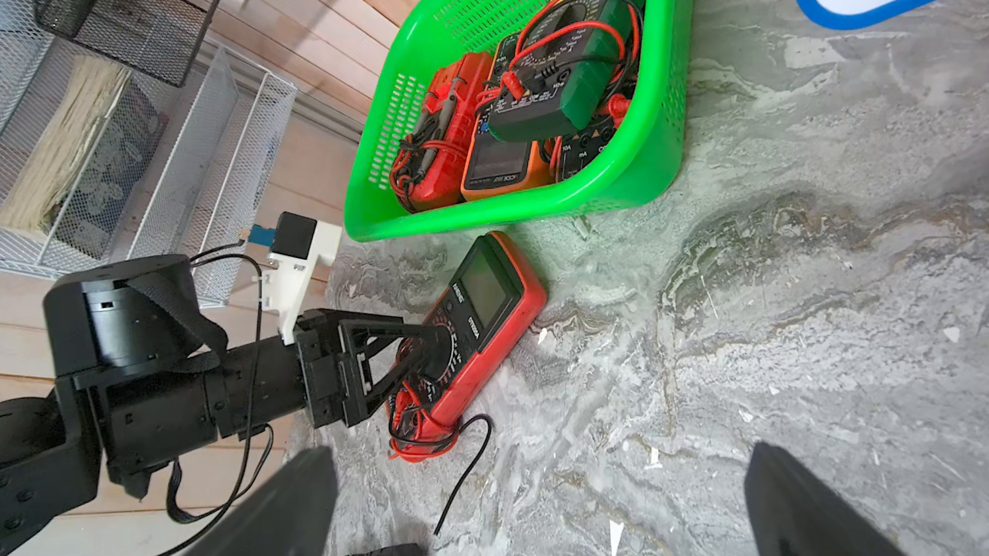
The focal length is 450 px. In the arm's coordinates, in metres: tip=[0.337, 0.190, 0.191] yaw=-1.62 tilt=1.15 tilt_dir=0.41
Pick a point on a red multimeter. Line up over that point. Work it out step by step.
Red multimeter: at (492, 302)
Spot straight below the gripper: (815, 480)
Gap right in the image: about -0.200 m
Gap up in the image: about 0.116 m
Image right, in the arm's axes = (cos(yaw), sin(yaw)) = (cos(-1.62), sin(-1.62)) = (-0.049, -0.999)
Image up, in the arm's axes = (-sin(yaw), cos(yaw)) = (0.999, -0.049)
Move = gap right * image right + gap up * image up = -0.200 * (-0.049, -0.999) + 0.116 * (0.999, -0.049) = (0.126, 0.194) m
Target = tip + move = (0.337, 0.190) + (0.126, 0.194) = (0.463, 0.384) m
Length of the move = sqrt(0.126^2 + 0.194^2) = 0.231 m
Lined up before moving (within 0.02 m)? 0.231 >= 0.02, so no
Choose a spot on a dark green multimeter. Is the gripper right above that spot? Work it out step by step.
Dark green multimeter: at (567, 69)
Spot straight below the gripper: (815, 480)
Gap right in the image: about -0.053 m
Gap up in the image: about 0.200 m
Image right, in the arm's axes = (cos(yaw), sin(yaw)) = (cos(-1.62), sin(-1.62)) = (-0.049, -0.999)
Image up, in the arm's axes = (-sin(yaw), cos(yaw)) = (0.999, -0.049)
Move = gap right * image right + gap up * image up = -0.053 * (-0.049, -0.999) + 0.200 * (0.999, -0.049) = (0.202, 0.043) m
Target = tip + move = (0.337, 0.190) + (0.202, 0.043) = (0.539, 0.233) m
Length of the move = sqrt(0.202^2 + 0.043^2) = 0.207 m
Lined up (within 0.02 m)? 0.207 >= 0.02, so no
